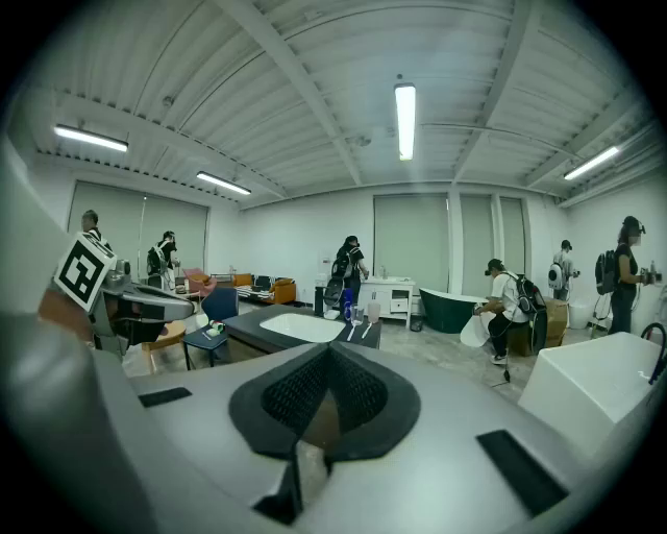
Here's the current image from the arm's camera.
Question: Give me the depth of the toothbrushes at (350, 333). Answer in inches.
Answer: 27.8in

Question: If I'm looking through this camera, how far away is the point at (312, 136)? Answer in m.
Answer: 1.904m

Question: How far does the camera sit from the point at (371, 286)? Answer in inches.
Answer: 104.8in

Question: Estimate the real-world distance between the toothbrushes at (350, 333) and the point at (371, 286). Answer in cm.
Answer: 204.7cm

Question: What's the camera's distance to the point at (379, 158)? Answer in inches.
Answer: 94.1in

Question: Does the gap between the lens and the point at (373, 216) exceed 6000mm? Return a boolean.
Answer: false

